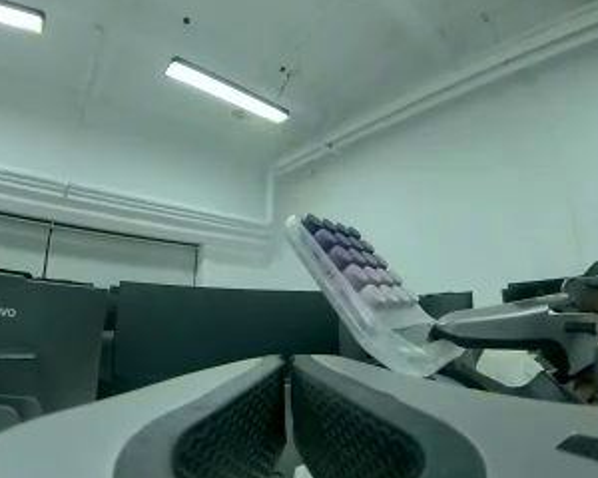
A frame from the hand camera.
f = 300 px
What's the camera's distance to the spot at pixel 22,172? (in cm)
193.4 centimetres or so.

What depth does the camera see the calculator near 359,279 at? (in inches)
About 8.1 inches from the camera.

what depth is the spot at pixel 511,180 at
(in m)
Roughly 2.044 metres from the viewpoint.

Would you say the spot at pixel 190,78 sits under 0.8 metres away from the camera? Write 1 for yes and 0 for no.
0

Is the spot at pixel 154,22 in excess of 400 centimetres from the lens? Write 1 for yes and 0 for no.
0

